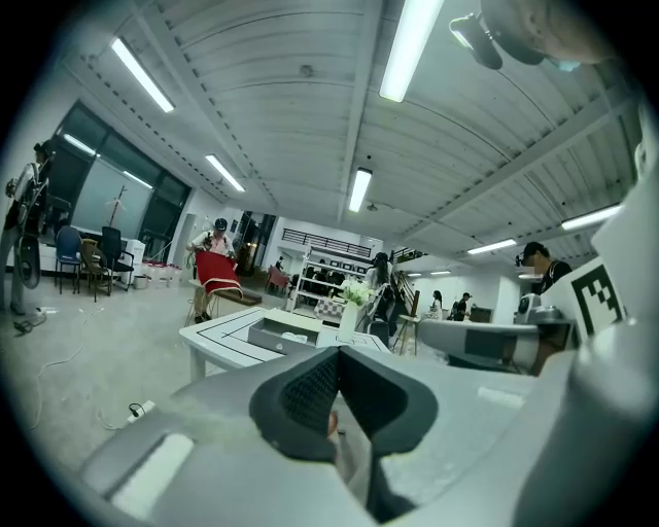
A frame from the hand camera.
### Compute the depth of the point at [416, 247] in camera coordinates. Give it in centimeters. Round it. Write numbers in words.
Three hundred ninety-five centimetres.

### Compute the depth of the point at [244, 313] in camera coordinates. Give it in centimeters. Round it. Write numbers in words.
Seventy-three centimetres.

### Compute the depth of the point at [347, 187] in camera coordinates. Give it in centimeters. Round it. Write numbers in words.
Two hundred forty-nine centimetres.

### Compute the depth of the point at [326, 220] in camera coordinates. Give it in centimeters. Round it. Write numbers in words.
Four hundred nine centimetres.

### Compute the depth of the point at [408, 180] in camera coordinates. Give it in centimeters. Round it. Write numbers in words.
Two hundred ten centimetres.

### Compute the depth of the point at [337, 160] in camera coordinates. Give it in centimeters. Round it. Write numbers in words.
Two hundred six centimetres.

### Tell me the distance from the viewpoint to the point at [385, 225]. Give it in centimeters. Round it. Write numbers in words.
Three hundred eighty-nine centimetres.

